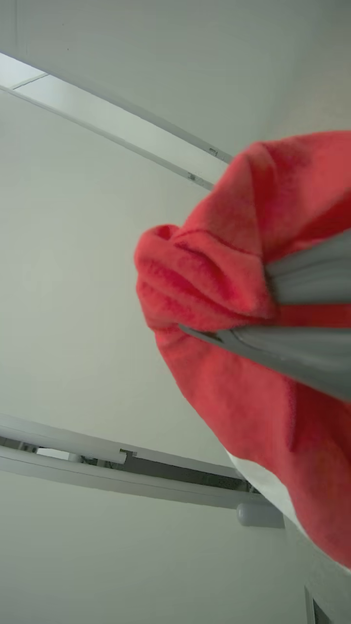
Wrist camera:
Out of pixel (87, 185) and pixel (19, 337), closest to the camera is pixel (19, 337).
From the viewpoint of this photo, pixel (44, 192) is 68.0 cm away.
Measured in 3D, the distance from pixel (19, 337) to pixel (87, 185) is 55.8 cm.
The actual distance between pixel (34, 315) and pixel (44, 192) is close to 40.5 cm.
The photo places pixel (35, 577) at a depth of 31.8 cm.
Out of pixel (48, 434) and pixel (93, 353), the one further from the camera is pixel (93, 353).
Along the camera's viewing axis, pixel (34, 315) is 50.3 cm out.
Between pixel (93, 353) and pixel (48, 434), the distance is 16.9 cm.
